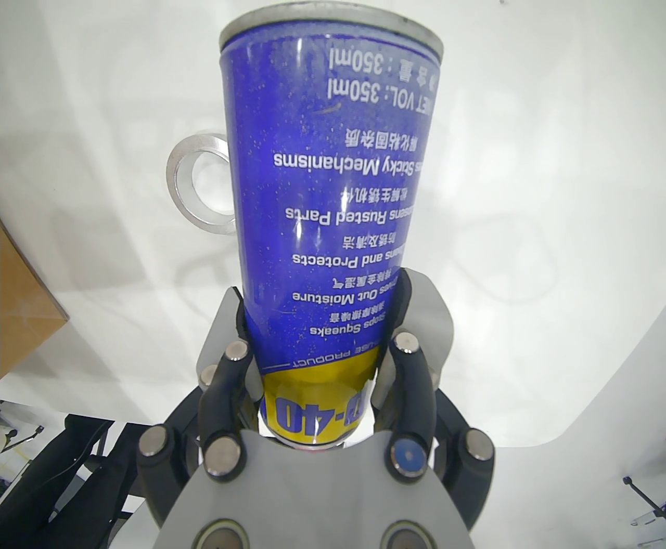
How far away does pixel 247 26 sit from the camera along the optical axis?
53mm

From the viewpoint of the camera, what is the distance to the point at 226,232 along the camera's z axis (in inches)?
5.93

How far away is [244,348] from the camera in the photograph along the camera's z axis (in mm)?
84

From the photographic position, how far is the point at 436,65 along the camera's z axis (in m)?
0.06

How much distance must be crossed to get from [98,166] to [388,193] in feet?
0.56

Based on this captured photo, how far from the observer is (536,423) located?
23.6cm

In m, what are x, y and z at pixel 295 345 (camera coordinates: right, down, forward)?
(-0.012, 0.026, 0.086)

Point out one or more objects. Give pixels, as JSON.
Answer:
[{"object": "metal ring", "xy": [199, 182]}]

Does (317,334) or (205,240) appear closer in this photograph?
(317,334)

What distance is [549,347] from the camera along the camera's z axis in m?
0.18

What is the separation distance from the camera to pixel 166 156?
135 millimetres

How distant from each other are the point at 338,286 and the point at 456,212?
0.325 feet

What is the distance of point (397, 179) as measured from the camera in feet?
0.23

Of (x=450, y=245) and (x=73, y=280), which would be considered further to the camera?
(x=73, y=280)

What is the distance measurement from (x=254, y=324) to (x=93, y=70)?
0.15 metres

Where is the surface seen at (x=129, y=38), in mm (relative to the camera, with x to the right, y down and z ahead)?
(-96, -110, 107)

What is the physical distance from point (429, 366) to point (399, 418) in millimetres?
23

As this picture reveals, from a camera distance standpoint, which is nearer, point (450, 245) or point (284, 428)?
point (284, 428)
